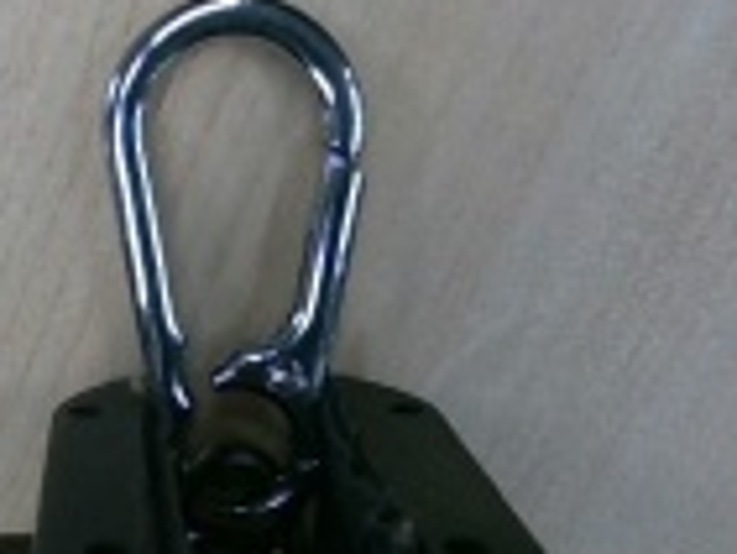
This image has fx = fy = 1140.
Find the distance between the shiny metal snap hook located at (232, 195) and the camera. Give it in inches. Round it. Its depth is about 4 in.
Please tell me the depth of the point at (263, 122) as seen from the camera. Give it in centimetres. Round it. Approximately 11 cm.
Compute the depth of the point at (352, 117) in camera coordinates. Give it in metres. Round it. 0.10 m or so.
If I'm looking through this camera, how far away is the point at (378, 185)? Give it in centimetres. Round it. That's 11 cm.
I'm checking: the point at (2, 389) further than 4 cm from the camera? yes
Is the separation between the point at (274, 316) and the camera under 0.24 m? yes
